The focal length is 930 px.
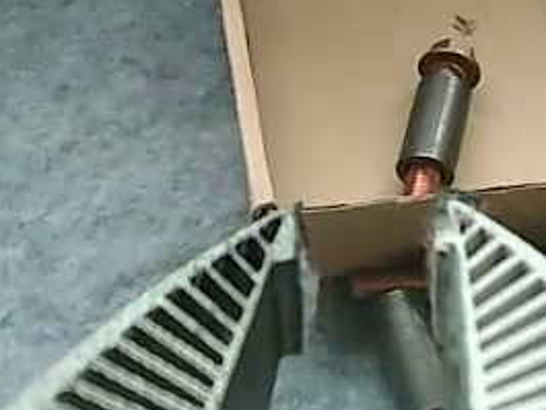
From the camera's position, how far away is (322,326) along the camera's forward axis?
26.0cm

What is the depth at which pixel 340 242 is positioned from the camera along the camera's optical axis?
25.2 centimetres

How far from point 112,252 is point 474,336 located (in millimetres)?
185

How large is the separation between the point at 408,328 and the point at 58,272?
0.10m

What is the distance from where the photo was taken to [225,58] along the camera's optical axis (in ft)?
1.06

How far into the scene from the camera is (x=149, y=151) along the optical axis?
29.9 cm

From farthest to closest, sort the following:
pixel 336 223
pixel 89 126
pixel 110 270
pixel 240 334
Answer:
pixel 89 126, pixel 110 270, pixel 336 223, pixel 240 334

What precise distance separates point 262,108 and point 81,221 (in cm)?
6.8

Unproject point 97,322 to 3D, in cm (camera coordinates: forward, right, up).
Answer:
(26.5, -4.8, -3.2)

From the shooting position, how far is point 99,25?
1.099 feet

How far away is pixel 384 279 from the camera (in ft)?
0.85

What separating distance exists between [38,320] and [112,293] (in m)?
0.02

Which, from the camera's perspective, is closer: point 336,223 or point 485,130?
point 336,223

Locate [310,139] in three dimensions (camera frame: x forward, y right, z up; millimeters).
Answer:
(296, 12, 21)

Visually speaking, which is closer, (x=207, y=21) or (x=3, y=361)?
(x=3, y=361)

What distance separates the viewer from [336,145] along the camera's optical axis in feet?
0.96

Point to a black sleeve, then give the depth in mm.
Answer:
[411, 357], 240 mm

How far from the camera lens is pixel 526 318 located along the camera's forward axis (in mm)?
107
